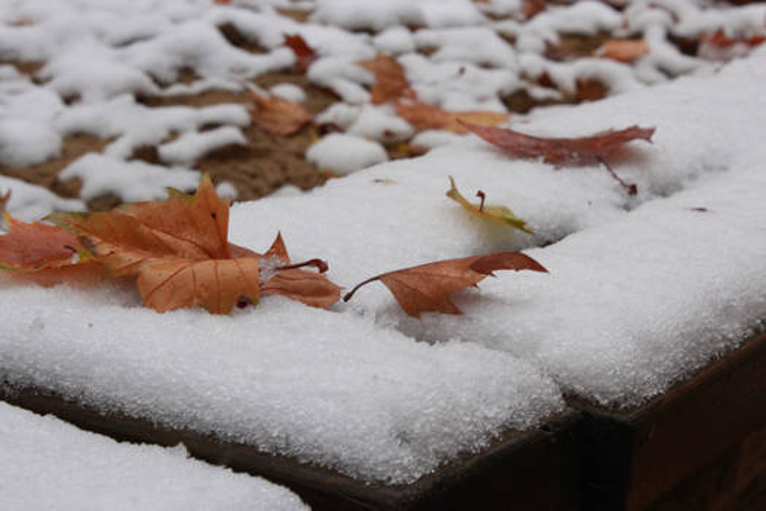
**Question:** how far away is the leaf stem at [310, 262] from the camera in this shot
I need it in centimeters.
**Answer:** 68.7

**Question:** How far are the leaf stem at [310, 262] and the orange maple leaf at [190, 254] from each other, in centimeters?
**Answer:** 6.8

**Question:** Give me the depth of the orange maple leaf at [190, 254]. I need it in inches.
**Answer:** 27.6

